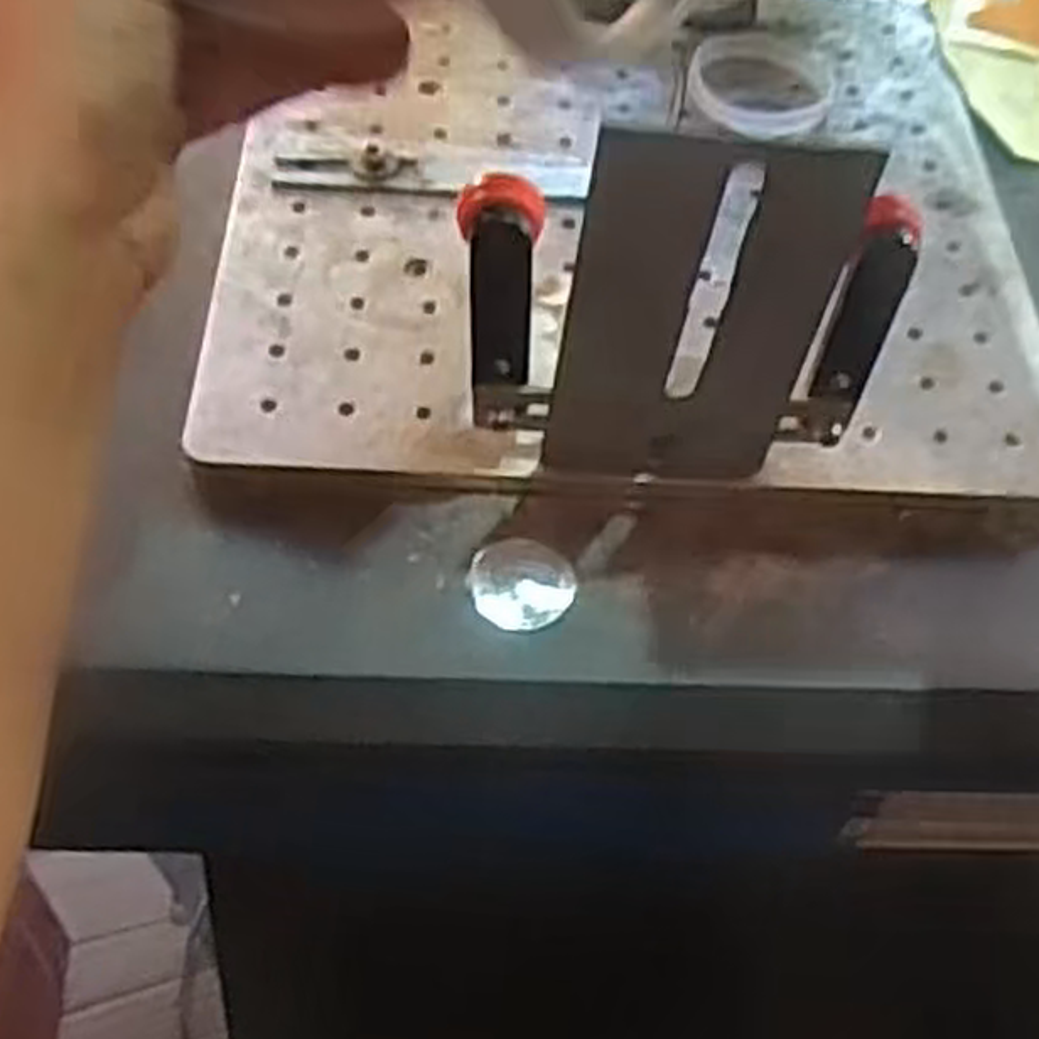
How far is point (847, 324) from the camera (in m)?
0.37
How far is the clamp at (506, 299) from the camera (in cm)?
37.4
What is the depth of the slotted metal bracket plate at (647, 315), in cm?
35.6
